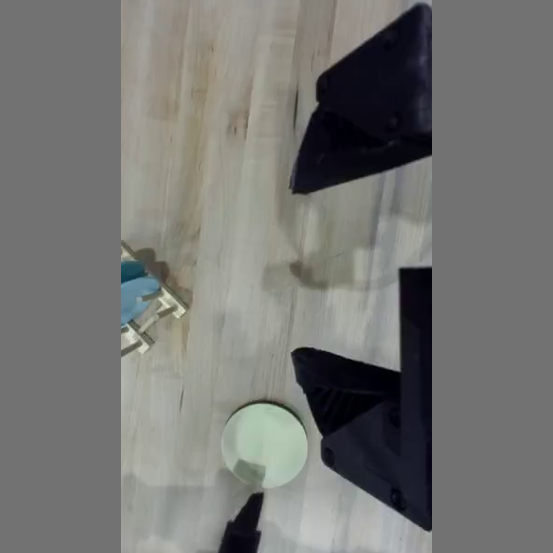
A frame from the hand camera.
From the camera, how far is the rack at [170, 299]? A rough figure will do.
Around 44 cm.
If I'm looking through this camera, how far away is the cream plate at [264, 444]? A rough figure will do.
46 cm from the camera.
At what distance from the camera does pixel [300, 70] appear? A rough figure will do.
It's roughly 42 cm from the lens.
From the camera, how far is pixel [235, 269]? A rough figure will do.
44 cm, roughly.
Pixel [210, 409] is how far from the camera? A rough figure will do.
Looks like 46 cm.
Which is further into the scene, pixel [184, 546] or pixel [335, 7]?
Pixel [184, 546].
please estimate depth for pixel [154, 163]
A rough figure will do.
The depth is 44 cm.
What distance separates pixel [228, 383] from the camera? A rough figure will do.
46 cm or so.
